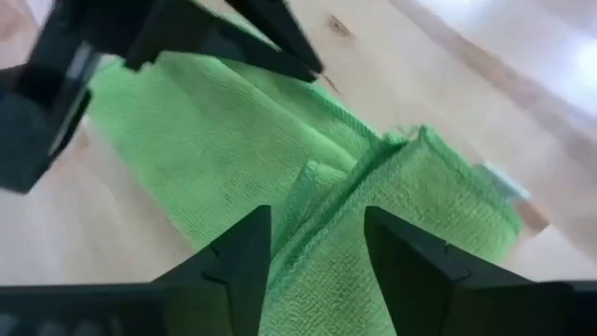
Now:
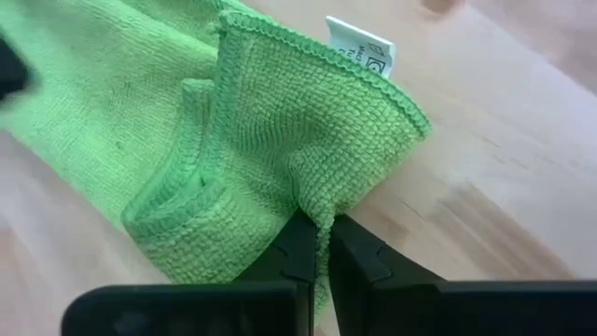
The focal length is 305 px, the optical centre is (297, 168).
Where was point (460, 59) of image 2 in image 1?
[549, 268]
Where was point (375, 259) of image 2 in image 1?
on the gripper
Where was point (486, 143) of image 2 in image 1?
out of view
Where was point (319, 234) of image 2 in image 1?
on the gripper
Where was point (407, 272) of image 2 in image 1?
on the gripper
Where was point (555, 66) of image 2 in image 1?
out of view
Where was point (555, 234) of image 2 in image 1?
out of view
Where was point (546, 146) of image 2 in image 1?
out of view
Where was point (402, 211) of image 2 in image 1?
out of view
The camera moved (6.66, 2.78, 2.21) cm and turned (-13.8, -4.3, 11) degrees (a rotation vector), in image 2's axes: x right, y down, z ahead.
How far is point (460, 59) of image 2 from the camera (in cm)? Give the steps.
Match in image 1: (549, 268)
Lens distortion: small
With the camera's turn undone = (549, 268) rotated by (13.8, 4.3, -11) degrees = (590, 143)
Shift in x = 590 − 460 = 130 px
Pixels from centre = 590 − 297 = 293 px
Depth = (focal length × move right − pixels from centre × move ahead) / shift = (305 × 6.66 − 293 × 2.21) / 130 = (2031.3 − 647.53) / 130 = 1383.77 / 130 = 10.6 cm
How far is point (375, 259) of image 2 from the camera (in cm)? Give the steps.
Match in image 1: it moves with the camera, so can't triangulate
Estimated depth ≈ 6.6 cm
